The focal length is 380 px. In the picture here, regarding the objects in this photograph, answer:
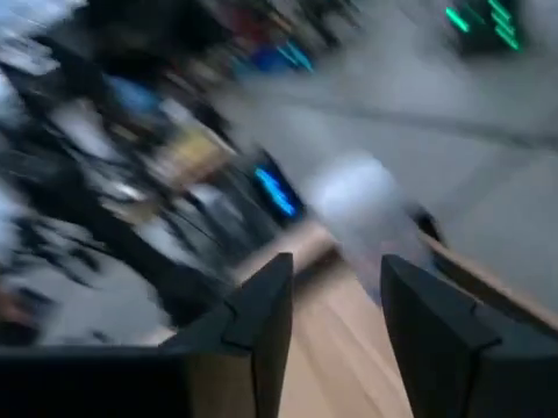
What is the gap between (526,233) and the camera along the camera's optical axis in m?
1.508

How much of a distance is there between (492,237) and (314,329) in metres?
1.349

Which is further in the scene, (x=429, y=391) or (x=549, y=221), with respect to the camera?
(x=549, y=221)

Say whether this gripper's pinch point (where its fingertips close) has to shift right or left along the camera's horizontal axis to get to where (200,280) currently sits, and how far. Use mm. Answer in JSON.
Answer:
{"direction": "left", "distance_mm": 146}

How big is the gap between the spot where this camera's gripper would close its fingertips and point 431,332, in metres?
0.039

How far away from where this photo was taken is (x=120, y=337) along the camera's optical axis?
2.567m

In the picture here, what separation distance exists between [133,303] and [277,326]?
3027 mm

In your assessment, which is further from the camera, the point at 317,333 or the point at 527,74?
the point at 527,74

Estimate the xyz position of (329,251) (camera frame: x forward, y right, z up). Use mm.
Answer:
(683, 92, -77)

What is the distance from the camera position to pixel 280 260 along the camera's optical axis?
0.099 metres

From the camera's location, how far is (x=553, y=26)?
8.496ft

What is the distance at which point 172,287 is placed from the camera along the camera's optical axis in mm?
612

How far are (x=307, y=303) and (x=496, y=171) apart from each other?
170.5 cm

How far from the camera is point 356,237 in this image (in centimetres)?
46.0

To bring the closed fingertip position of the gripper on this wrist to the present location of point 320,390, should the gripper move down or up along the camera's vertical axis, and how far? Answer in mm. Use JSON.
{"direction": "down", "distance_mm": 216}

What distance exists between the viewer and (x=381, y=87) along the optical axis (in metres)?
3.450

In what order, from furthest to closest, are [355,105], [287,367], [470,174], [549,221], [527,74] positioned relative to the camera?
[355,105] > [527,74] > [470,174] > [549,221] > [287,367]

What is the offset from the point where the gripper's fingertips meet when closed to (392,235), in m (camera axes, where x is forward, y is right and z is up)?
(0.359, 0.124, -0.014)

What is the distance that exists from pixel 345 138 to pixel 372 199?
9.027 ft

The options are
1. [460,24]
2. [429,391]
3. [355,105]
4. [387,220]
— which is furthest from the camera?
[355,105]

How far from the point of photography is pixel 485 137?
2.135m

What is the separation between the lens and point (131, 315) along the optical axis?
8.846 ft

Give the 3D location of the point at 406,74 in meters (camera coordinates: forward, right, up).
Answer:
(3.366, 1.162, 1.226)

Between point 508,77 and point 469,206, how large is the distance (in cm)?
127.7

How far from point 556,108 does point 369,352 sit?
2190mm

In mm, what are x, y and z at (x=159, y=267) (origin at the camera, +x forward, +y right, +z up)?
(628, -193, -95)

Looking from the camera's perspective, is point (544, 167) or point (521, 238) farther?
point (544, 167)
